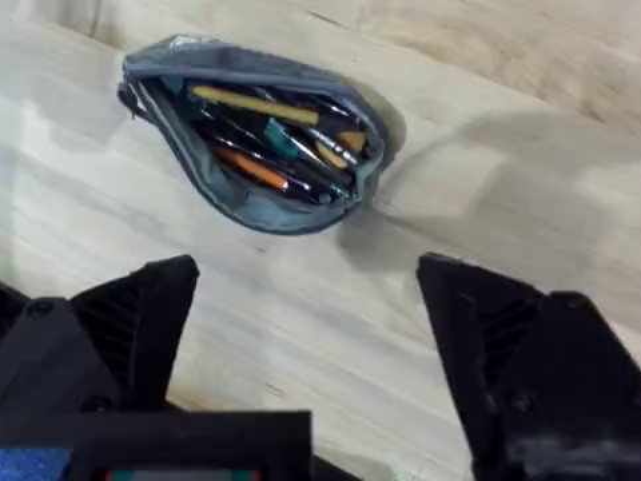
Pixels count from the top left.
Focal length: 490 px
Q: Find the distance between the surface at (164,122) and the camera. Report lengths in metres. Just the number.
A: 0.364
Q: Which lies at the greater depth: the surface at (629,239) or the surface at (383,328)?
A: surface at (383,328)
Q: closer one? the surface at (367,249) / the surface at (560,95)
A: surface at (560,95)
